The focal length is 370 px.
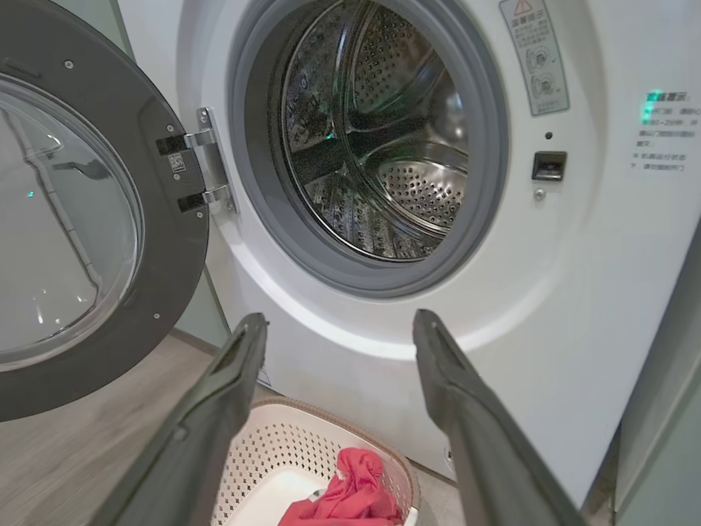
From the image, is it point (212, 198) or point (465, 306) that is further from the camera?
point (212, 198)

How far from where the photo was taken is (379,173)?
77.8 centimetres

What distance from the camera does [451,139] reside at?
2.397 feet

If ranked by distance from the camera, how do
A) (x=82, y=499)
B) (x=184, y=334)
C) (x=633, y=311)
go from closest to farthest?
(x=633, y=311)
(x=82, y=499)
(x=184, y=334)

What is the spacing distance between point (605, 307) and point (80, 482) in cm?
84.4

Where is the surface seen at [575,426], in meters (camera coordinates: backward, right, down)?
(-0.367, 0.226, 0.166)

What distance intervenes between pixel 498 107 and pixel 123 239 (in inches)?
16.71

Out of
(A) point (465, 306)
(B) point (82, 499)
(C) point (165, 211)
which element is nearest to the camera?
(A) point (465, 306)

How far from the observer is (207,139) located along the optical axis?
473mm

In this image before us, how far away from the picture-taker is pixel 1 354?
0.371m

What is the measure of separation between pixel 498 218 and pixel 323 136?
454 mm

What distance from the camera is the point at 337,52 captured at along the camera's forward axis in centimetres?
63.2

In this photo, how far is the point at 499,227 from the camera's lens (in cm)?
33.2

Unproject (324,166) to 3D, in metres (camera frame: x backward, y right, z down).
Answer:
(-0.695, -0.050, -0.184)

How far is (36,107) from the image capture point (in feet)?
1.073

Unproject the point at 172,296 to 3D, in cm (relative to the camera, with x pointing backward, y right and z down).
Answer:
(-49.6, -25.0, 4.8)

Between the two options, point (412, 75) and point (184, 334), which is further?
point (184, 334)

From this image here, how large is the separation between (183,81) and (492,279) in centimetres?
43.2

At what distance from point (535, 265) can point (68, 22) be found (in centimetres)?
50.7

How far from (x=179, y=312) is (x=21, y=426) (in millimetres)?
589

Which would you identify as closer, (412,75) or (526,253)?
(526,253)

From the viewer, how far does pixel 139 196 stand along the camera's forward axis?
41.6 centimetres

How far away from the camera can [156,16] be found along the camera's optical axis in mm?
393
